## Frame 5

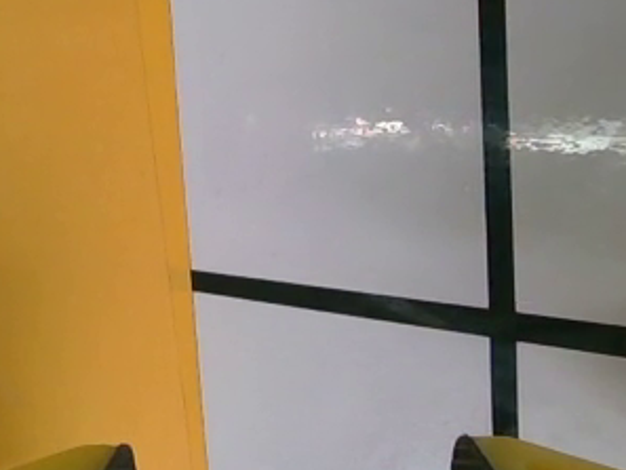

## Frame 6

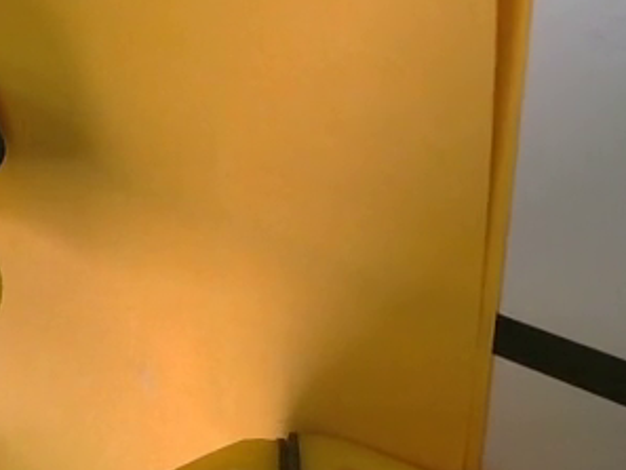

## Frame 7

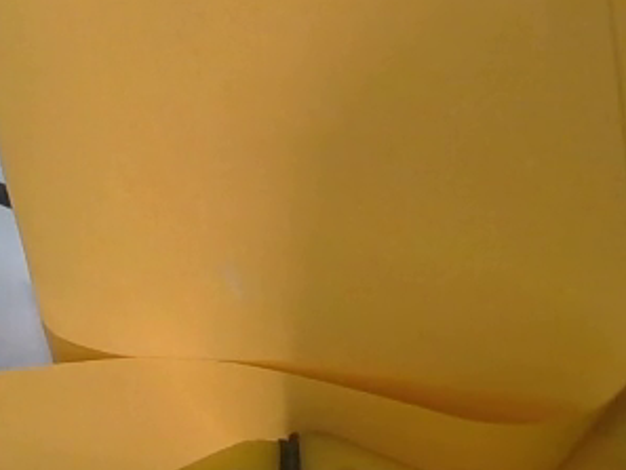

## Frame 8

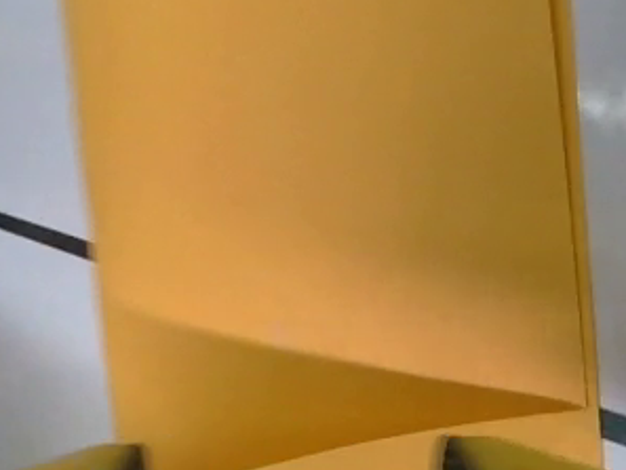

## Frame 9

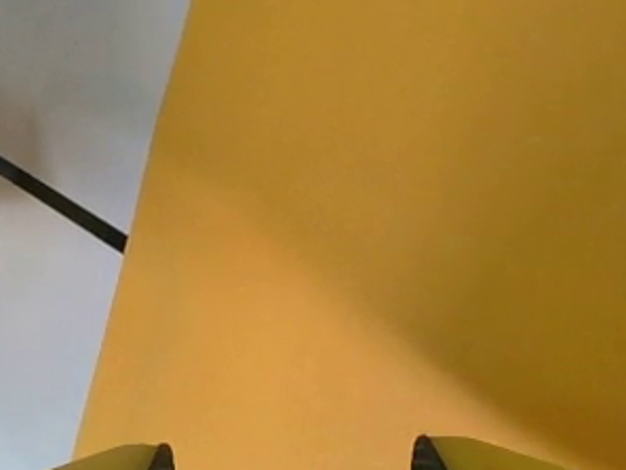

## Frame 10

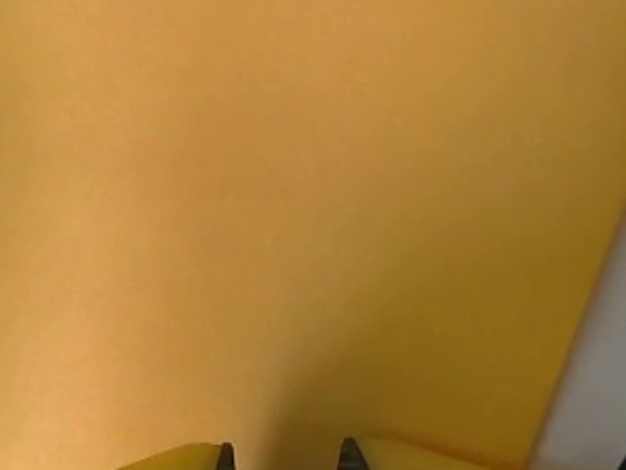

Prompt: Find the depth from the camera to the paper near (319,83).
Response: 8.6 cm

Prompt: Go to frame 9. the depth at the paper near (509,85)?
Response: 11.2 cm

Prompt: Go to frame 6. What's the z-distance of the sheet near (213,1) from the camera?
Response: 8.4 cm

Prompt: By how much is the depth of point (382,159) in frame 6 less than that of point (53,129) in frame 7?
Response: 3.5 cm

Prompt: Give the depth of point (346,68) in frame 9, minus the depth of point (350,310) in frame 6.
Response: 4.0 cm

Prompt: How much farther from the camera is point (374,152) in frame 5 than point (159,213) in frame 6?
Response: 2.4 cm

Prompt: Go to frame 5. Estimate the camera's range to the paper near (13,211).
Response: 17.6 cm

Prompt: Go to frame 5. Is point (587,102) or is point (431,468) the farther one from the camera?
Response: point (431,468)

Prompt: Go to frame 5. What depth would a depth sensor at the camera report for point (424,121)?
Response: 11.8 cm

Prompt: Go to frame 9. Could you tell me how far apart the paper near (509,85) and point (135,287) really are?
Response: 8.0 cm

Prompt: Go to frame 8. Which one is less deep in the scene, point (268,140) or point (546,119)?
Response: point (546,119)

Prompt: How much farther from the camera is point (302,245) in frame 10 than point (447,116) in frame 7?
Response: 2.1 cm

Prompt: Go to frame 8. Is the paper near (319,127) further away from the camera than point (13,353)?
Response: no

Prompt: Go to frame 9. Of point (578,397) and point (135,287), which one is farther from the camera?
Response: point (135,287)

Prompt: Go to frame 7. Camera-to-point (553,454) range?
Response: 7.2 cm

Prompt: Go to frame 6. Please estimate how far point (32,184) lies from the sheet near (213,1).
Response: 4.6 cm

